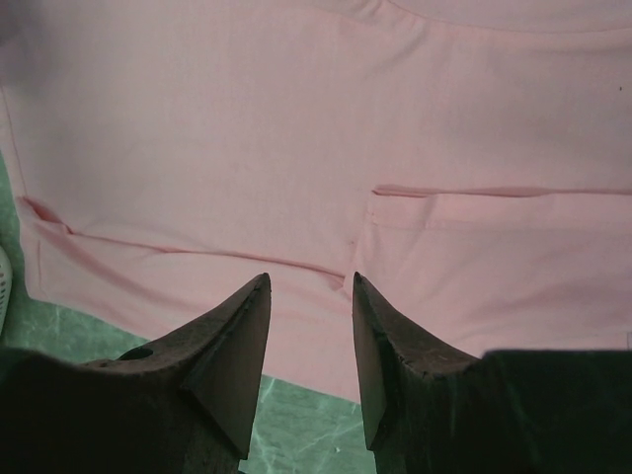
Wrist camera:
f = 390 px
1. What is the depth value of the point at (555, 53)?
20.9 cm
2. From this vantage point, how far off is the point at (359, 30)?
24.3 cm
3. Out of the point at (479, 197) and the point at (197, 28), which one is the farther away?
The point at (197, 28)
4. Tell me the distance from the viewpoint to the point at (46, 178).
40.0 cm
5. Say whether the point at (225, 46) sits closer to the lens than the point at (383, 352) does. Yes or no?
No
